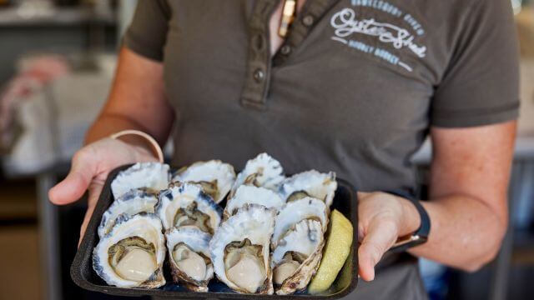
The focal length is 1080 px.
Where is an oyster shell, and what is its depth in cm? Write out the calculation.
Position in the image: (244, 250)
Opposite edges: (241, 292), (248, 205)
Size in pixels = sqrt((248 - 241)**2 + (292 - 205)**2) = 87 px
True size ~ 7.5 cm
Depth = focal length * true size / size in pixels = 1080 * 7.5 / 87 = 93.1 cm
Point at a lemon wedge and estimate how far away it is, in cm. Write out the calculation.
Position in the image: (333, 252)
Opposite edges: (319, 292), (345, 217)
Size in pixels = sqrt((345 - 319)**2 + (292 - 217)**2) = 79 px
True size ~ 6.9 cm
Depth = focal length * true size / size in pixels = 1080 * 6.9 / 79 = 94.3 cm
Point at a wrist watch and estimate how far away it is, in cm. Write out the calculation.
Position in the image: (419, 232)
Opposite edges: (411, 247), (414, 197)
Size in pixels = sqrt((414 - 411)**2 + (247 - 197)**2) = 50 px
True size ~ 4.9 cm
Depth = focal length * true size / size in pixels = 1080 * 4.9 / 50 = 105.8 cm
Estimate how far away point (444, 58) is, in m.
1.08
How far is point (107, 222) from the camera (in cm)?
95.7
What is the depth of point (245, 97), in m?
1.09
